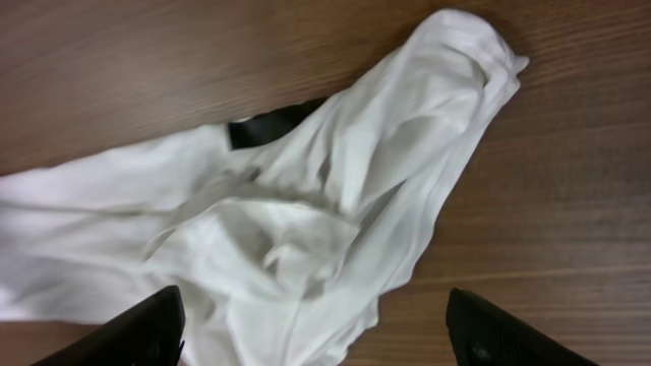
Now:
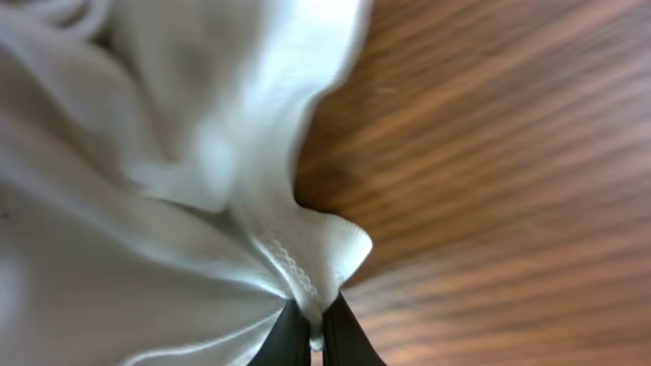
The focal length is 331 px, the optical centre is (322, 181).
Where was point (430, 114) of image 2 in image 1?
[403, 285]
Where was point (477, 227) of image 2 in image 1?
[407, 321]
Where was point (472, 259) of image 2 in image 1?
[402, 332]
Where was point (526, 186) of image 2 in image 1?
[424, 314]
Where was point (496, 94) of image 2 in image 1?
[422, 287]
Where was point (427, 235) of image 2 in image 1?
[390, 319]
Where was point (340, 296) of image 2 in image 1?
on the gripper
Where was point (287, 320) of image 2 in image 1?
on the gripper
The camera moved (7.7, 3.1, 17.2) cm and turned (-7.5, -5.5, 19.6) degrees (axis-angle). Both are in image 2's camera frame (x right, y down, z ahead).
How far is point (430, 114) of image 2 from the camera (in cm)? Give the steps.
Match in image 1: (403, 285)
Lens distortion: small
Corrected for the turn = (403, 285) rotated by (7.5, 5.5, -19.6) degrees = (458, 204)
Shift in y = 204 - 114 = 90 px
Pixels from centre = 204 - 181 = 23 px
Depth = (focal length * move down - pixels from centre * move ahead) / shift = (331 * 3.1 - 23 * 17.2) / 90 = (1026.1 - 395.6) / 90 = 630.5 / 90 = 7.0 cm
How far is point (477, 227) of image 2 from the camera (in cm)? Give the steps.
Match in image 1: (407, 321)
Lens distortion: small
Corrected for the turn = (407, 321) rotated by (7.5, 5.5, -19.6) degrees = (472, 236)
Shift in y = 236 - 227 = 9 px, too small to triangulate
Estimated depth ~ 8.2 cm
